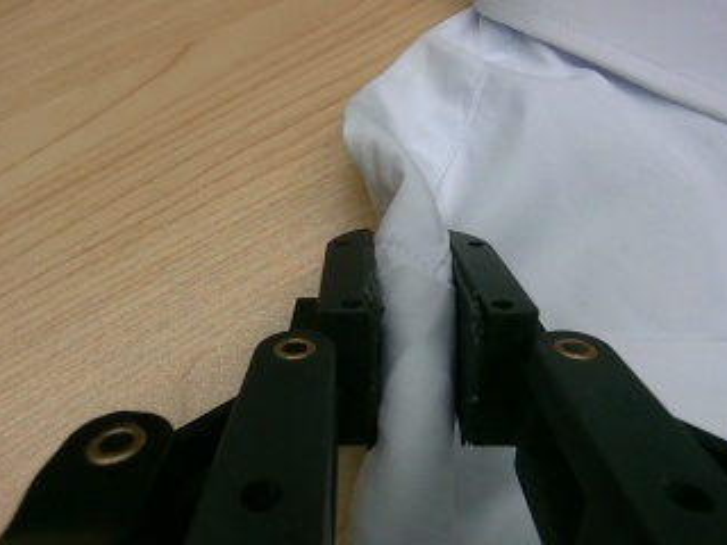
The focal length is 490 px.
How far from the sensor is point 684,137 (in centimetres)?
13.3

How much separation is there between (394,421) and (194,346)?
0.166ft

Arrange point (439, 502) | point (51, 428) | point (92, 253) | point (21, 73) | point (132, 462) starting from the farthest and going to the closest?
point (21, 73) > point (92, 253) > point (51, 428) > point (439, 502) > point (132, 462)

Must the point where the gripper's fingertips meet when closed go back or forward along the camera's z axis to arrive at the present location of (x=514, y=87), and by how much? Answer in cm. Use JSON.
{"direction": "forward", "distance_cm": 2.5}

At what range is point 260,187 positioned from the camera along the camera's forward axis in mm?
131

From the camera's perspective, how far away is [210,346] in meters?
0.11

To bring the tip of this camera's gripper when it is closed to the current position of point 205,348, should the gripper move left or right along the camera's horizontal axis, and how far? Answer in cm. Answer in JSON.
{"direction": "left", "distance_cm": 4.5}

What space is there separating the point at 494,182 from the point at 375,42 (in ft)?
0.24

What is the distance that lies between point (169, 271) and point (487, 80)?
0.10 metres

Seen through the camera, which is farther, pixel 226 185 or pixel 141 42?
pixel 141 42

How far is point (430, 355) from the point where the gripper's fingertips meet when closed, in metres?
0.03

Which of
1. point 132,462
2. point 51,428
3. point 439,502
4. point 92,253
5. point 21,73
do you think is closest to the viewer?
point 132,462

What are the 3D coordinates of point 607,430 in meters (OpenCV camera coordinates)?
(0.028, 0.018, 0.057)

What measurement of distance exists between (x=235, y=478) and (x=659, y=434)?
1.88 inches

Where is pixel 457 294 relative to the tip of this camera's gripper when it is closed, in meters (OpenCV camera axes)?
(0.007, -0.004, -0.022)

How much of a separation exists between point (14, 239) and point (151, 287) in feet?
0.13

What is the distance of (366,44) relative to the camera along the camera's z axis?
160 millimetres

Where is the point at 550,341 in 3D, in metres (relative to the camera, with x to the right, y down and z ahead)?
(0.028, 0.010, 0.074)

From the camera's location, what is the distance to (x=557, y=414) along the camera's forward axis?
0.209 feet

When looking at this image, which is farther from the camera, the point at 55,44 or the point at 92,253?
the point at 55,44

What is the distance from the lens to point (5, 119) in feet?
0.47

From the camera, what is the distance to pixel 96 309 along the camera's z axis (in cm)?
11.3

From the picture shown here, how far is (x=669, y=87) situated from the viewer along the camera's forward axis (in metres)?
0.14

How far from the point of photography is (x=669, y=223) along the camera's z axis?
0.11m

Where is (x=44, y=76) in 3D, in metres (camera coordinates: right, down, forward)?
(-0.099, -0.061, 0.152)

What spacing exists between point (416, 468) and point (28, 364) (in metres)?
0.09
